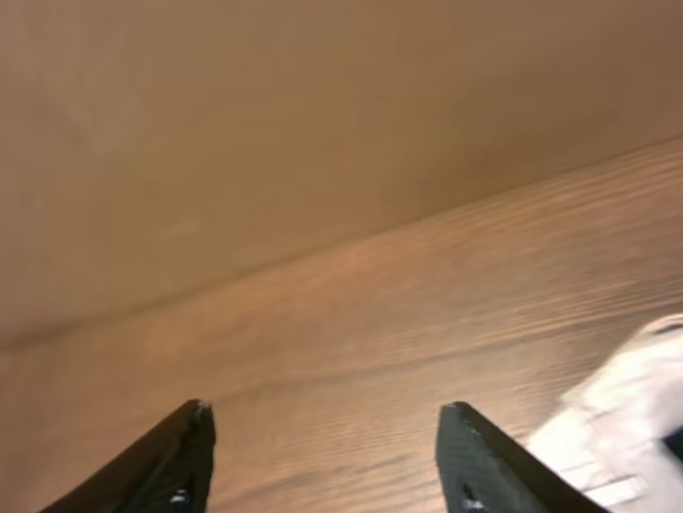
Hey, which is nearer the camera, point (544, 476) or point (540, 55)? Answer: point (544, 476)
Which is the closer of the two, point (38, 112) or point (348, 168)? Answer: point (38, 112)
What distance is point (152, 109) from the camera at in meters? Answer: roughly 0.390 m
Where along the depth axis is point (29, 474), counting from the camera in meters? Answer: roughly 0.587 m
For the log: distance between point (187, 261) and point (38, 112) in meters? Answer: roughly 0.251 m
